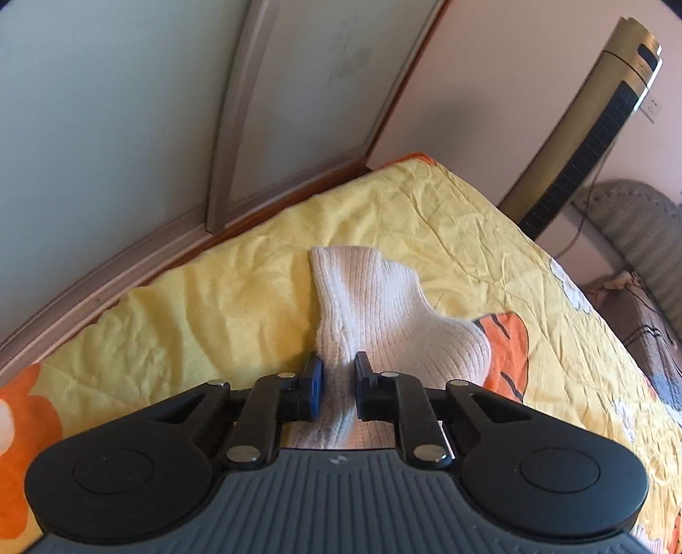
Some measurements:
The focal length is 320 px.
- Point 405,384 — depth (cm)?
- 9.5 cm
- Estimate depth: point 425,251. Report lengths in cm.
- 26.0 cm
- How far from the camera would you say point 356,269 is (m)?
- 0.181 m
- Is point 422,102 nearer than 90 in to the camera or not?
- Yes
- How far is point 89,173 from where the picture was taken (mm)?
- 341 mm
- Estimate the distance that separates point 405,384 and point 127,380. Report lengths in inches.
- 4.5 in
